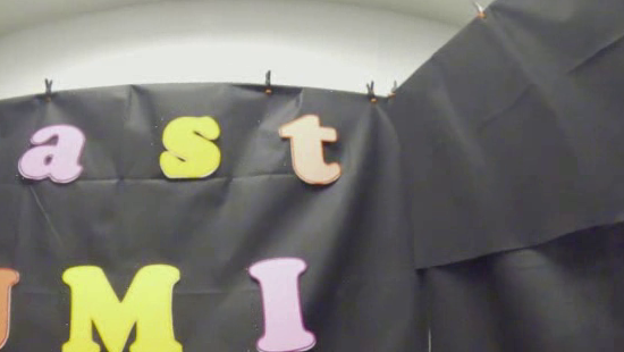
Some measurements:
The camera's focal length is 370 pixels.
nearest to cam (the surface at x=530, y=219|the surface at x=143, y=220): surface at x=530, y=219
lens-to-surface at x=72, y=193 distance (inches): 38
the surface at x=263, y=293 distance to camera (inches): 39
